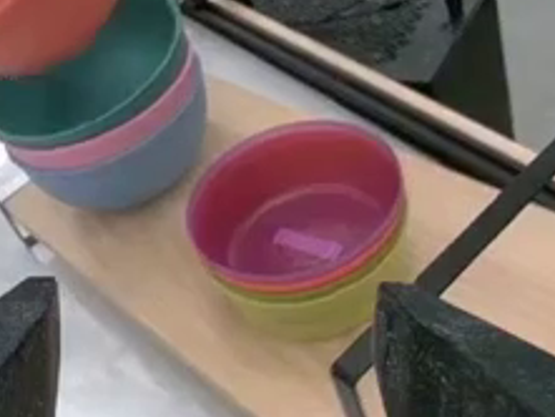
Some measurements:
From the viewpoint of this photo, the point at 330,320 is 0.437 metres away.
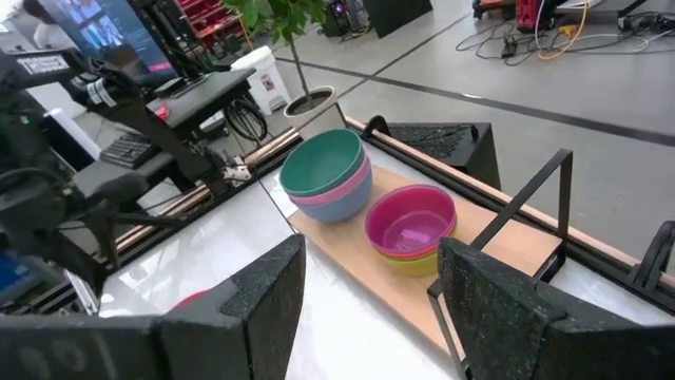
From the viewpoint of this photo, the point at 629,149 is 1.635 metres away.
